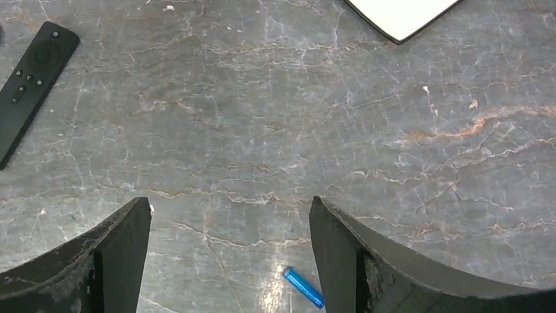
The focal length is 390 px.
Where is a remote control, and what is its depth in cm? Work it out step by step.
Location: (8, 119)
Opposite edges: (4, 85), (39, 106)
Size in the image = sqrt((39 - 4)**2 + (106 - 85)**2) = 41 px
True size ~ 4.0 cm
Depth = focal length * true size / size in the image = 390 * 4.0 / 41 = 38.0 cm
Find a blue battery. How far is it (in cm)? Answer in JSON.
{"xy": [292, 276], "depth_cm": 33.8}
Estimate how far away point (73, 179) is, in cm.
36.2
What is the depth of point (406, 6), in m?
0.38
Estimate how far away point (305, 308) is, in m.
0.34
